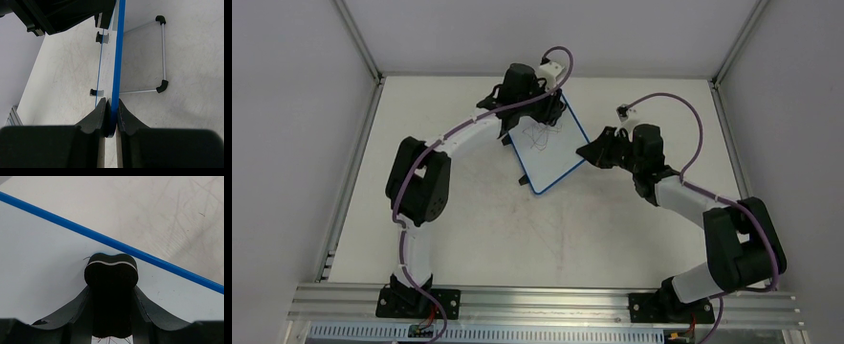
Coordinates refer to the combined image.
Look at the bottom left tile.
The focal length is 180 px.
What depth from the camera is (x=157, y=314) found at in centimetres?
8.4

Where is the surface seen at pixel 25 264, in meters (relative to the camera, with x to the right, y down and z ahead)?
(-0.082, 0.004, 0.169)

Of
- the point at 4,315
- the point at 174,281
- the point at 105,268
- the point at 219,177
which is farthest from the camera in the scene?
the point at 219,177

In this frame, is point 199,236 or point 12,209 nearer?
point 12,209

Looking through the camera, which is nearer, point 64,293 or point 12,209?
point 12,209

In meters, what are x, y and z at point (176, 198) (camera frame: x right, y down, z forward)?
(0.122, -0.115, 0.336)

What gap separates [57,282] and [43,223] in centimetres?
5.7

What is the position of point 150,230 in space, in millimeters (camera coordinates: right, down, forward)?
(69, -52, 315)

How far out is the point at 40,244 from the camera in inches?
6.30

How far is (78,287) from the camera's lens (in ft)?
0.551

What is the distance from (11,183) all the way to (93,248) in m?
0.261

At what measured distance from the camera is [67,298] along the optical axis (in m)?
0.176

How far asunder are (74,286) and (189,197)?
0.289 metres

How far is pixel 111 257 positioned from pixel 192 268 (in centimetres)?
21.4

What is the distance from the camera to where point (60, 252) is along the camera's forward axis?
0.524ft

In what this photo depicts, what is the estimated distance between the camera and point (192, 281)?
0.469 feet

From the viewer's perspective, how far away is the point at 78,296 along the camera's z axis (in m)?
0.113

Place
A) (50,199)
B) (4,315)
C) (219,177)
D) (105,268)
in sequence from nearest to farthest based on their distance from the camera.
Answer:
1. (105,268)
2. (4,315)
3. (50,199)
4. (219,177)

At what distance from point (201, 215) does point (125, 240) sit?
15.8 centimetres

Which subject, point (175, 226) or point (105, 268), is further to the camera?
point (175, 226)

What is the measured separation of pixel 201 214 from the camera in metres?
0.333

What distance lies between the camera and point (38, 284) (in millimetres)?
176

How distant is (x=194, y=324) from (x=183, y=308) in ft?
0.419
